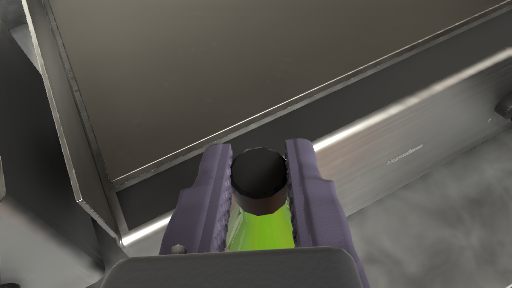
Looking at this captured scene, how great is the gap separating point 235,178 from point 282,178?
0.018m

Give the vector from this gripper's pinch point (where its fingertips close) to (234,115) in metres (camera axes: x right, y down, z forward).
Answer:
(-0.019, -0.030, 0.160)

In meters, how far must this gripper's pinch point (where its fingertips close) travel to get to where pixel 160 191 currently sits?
0.158

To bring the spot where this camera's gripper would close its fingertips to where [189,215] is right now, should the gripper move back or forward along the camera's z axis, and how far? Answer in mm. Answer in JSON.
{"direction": "back", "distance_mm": 53}

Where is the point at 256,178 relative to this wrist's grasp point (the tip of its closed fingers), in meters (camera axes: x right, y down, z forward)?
(-0.001, 0.007, -0.018)

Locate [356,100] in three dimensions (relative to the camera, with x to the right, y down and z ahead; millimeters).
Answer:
(87, -38, 340)

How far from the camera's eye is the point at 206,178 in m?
0.136

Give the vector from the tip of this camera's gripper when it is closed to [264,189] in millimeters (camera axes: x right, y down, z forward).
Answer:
(2, 11, -21)

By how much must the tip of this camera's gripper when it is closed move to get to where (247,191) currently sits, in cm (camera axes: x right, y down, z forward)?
(-0.5, 1.2, -2.1)

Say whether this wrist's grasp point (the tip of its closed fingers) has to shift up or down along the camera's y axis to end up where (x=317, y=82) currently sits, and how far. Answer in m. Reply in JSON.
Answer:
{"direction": "up", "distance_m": 0.060}

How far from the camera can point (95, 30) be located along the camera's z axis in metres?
0.407

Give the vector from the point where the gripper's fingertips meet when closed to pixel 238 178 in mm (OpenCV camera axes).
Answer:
(-8, 7, -17)

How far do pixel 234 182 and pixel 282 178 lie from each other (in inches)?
0.73

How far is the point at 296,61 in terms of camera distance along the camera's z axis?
14.12 inches

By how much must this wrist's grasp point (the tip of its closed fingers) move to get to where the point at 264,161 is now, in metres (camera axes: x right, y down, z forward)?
(0.002, 0.001, -0.014)

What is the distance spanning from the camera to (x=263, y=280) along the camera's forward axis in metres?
0.044

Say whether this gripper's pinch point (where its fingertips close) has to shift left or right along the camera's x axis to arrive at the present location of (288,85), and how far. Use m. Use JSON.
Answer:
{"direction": "right", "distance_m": 0.027}

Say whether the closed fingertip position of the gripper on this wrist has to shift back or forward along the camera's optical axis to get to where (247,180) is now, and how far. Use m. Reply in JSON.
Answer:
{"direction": "back", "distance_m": 0.018}

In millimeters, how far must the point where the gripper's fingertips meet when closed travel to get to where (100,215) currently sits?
147

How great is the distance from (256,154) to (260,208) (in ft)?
0.070
